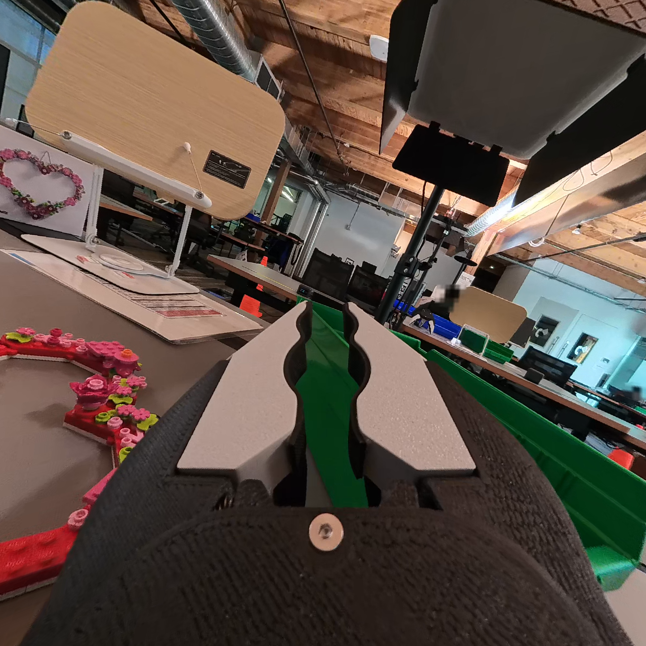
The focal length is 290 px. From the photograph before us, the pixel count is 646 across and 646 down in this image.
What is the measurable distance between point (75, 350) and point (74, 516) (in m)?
0.16

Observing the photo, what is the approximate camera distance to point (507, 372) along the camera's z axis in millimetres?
1451

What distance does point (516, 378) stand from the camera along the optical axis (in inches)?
56.93

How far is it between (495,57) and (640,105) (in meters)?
0.15

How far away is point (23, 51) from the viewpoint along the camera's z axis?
5203 mm

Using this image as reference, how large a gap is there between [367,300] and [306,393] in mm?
3327

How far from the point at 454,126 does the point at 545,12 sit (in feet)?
0.63

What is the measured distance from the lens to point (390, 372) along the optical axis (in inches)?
3.53

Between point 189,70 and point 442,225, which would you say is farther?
point 442,225

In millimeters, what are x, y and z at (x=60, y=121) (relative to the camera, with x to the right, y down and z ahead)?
(-388, -298, 449)

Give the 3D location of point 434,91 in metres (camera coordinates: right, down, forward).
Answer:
(0.151, -0.310, 0.396)

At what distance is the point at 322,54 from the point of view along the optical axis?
13.552 ft

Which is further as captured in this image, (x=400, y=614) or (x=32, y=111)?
(x=32, y=111)

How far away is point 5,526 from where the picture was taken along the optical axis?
124 millimetres

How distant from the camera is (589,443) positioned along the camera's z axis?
2032mm

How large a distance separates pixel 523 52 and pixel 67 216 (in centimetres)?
74.8

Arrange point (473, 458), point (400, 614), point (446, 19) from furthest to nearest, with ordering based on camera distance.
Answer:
1. point (446, 19)
2. point (473, 458)
3. point (400, 614)

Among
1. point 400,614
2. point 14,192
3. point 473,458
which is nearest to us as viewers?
point 400,614

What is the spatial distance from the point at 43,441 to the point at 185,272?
4344 millimetres

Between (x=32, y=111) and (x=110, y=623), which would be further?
(x=32, y=111)

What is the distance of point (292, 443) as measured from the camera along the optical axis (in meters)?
0.07

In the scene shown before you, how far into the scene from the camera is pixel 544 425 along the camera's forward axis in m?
0.27

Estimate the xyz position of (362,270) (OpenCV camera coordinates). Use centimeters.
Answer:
(49.2, -63.0, 353.7)
